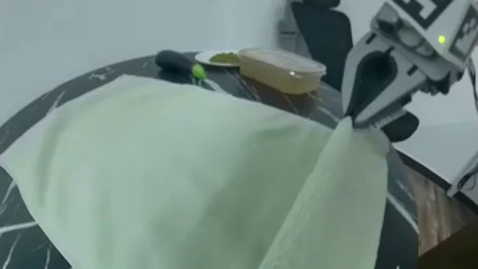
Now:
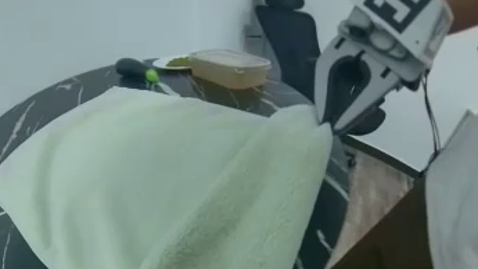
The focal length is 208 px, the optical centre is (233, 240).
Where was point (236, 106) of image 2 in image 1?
[294, 111]
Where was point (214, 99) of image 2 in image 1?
[269, 102]
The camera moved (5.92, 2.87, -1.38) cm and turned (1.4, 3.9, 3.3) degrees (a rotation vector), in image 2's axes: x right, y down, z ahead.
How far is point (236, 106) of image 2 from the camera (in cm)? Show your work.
In image 1: (294, 111)
Lens distortion: too large to triangulate
Estimated depth ≈ 31.0 cm
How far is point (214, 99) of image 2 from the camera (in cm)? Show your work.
In image 1: (269, 102)
Lens distortion: too large to triangulate
Estimated depth ≈ 32.2 cm
